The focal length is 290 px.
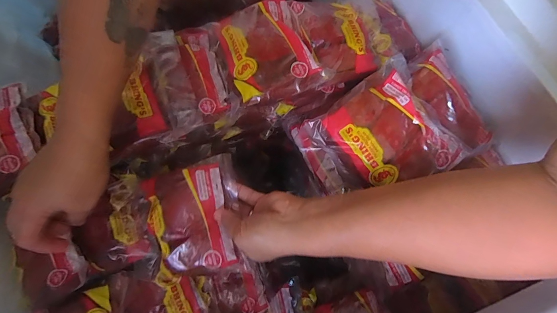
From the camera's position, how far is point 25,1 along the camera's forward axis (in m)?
0.603

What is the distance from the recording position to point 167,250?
1.104 ft

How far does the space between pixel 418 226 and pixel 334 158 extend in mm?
130

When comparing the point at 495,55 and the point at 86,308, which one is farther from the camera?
the point at 86,308

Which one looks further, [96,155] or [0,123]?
[0,123]

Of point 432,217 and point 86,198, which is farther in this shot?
point 86,198

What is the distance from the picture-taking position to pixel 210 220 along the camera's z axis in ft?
1.123

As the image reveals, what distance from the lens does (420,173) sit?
30.8cm

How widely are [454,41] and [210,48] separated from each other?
303 millimetres

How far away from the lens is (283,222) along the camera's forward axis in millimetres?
288

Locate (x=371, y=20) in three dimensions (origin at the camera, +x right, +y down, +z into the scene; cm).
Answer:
(12.8, -18.7, 39.9)

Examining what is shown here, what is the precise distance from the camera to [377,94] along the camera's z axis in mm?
321

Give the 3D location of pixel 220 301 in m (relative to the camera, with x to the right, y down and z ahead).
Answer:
(-0.076, 0.190, 0.380)

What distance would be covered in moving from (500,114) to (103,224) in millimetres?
491

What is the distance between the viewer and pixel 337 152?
327mm

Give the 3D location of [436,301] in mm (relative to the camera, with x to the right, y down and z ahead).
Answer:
(202, 185, 371)

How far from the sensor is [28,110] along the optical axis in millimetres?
362

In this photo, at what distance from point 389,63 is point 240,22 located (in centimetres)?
18.8

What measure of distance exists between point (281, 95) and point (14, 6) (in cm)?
61.3

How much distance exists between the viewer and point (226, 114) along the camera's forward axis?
36.0cm

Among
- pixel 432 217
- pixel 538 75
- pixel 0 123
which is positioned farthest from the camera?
pixel 0 123

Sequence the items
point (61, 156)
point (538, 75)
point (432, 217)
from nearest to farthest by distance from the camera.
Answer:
point (432, 217), point (61, 156), point (538, 75)
